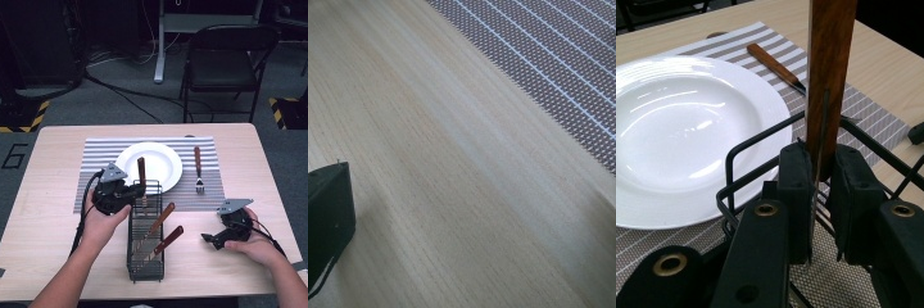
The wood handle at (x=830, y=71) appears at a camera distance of 78 mm.
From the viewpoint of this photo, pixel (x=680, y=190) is 248 mm away.
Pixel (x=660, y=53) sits 388 mm from the camera.
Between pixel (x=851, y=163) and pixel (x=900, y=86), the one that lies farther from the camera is pixel (x=900, y=86).
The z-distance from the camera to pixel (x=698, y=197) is 230 mm.
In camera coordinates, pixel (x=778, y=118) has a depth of 279 mm.
